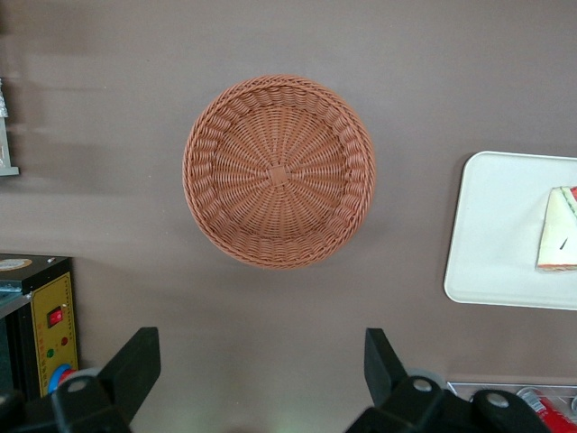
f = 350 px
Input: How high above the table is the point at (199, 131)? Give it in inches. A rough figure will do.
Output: About 2 inches.
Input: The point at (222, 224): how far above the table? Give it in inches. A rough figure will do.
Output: About 1 inch.
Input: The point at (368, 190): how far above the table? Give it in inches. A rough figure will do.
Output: About 2 inches.
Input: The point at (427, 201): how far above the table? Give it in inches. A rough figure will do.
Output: About 0 inches.
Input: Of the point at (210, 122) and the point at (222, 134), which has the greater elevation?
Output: The point at (210, 122).
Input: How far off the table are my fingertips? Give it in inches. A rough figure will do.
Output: About 17 inches.
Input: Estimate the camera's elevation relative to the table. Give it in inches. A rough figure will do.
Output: About 23 inches.
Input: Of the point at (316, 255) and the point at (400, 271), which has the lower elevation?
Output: The point at (400, 271).
